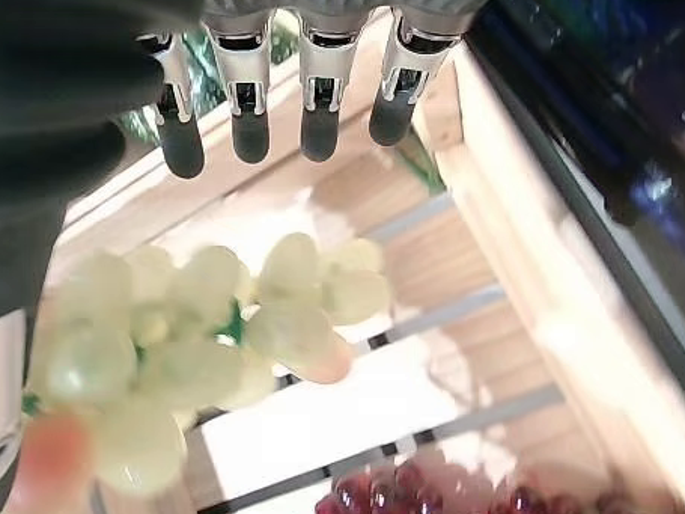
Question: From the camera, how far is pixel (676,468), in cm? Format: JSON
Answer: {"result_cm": 23.0}

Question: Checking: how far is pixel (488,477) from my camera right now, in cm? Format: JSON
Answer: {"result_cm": 31.9}

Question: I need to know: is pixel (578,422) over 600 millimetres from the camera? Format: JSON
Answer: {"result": false}

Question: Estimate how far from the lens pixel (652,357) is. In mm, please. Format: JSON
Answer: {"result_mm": 202}

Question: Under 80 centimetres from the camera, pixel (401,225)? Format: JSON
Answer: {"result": true}

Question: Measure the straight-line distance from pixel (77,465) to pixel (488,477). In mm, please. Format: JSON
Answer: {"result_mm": 280}

